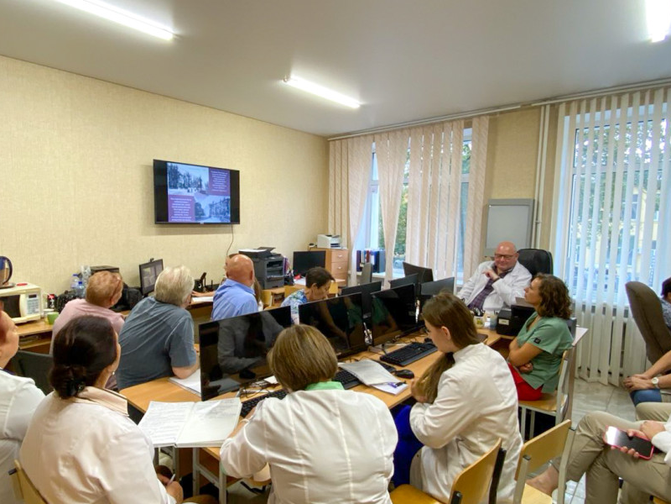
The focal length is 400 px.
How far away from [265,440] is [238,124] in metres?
4.42

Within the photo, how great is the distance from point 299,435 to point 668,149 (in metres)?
4.55

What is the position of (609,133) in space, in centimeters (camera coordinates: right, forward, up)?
(269, 434, 119)

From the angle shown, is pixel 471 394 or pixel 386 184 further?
pixel 386 184

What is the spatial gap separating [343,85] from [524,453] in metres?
3.43

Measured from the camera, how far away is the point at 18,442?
4.31ft

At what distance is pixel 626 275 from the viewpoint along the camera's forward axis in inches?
171

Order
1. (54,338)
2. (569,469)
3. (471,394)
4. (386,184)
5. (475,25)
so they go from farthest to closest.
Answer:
(386,184)
(475,25)
(569,469)
(471,394)
(54,338)

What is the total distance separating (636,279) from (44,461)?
4962 mm

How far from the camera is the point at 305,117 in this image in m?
5.09

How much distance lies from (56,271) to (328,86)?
314 cm

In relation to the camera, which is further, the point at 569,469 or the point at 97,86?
the point at 97,86

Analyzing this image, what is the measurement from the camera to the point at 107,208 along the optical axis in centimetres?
368

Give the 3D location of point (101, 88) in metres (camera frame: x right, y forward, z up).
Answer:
(-2.27, 3.55, 1.58)

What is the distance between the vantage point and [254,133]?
5154 millimetres

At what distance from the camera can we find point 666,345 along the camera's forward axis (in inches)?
128

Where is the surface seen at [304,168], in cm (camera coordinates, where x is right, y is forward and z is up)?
(-50, 600, 127)

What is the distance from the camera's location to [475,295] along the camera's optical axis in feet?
13.8

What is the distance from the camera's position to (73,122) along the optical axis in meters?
3.37

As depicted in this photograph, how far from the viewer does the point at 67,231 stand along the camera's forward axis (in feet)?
11.0

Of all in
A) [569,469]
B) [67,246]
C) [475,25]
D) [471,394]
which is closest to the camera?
[471,394]

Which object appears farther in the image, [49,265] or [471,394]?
[49,265]

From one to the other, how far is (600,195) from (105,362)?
4.79 metres
